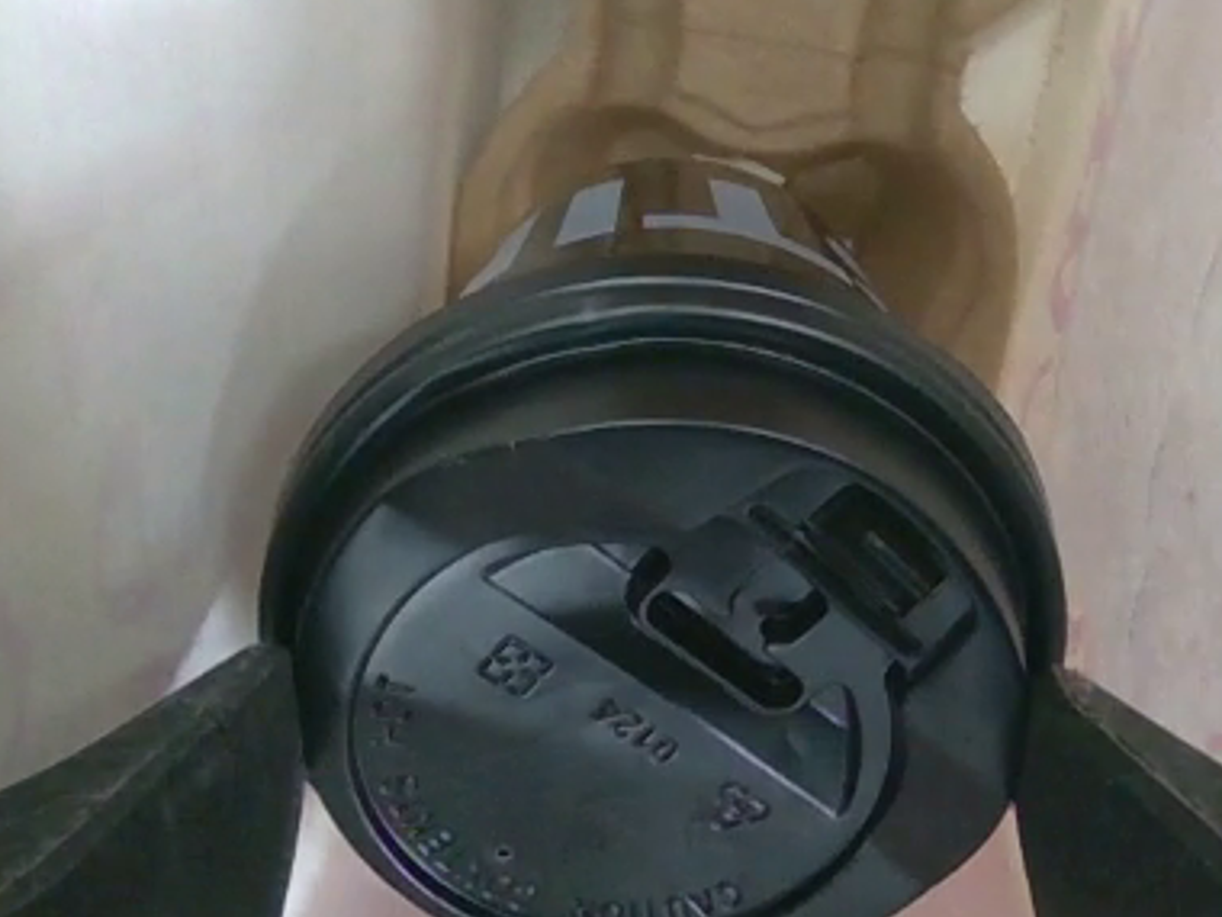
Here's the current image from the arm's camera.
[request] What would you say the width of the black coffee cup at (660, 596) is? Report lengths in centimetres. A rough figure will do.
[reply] Roughly 8 cm.
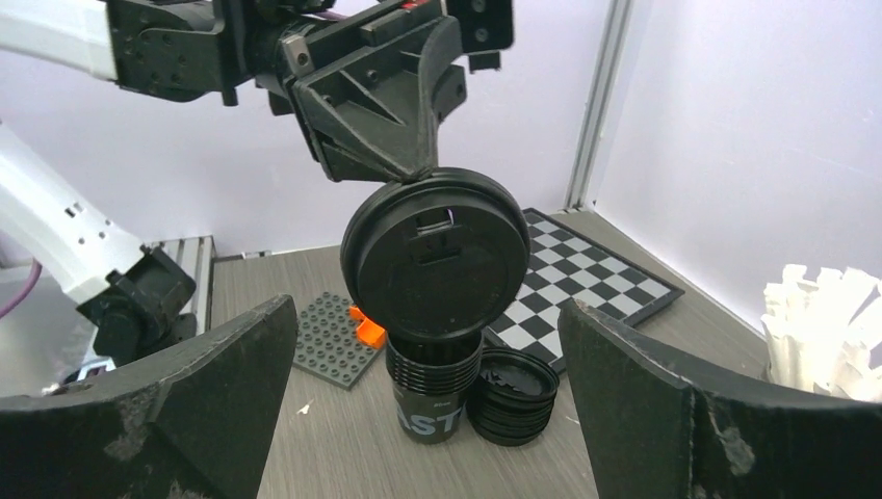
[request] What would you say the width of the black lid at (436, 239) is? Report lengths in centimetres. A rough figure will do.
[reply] Roughly 8 cm.
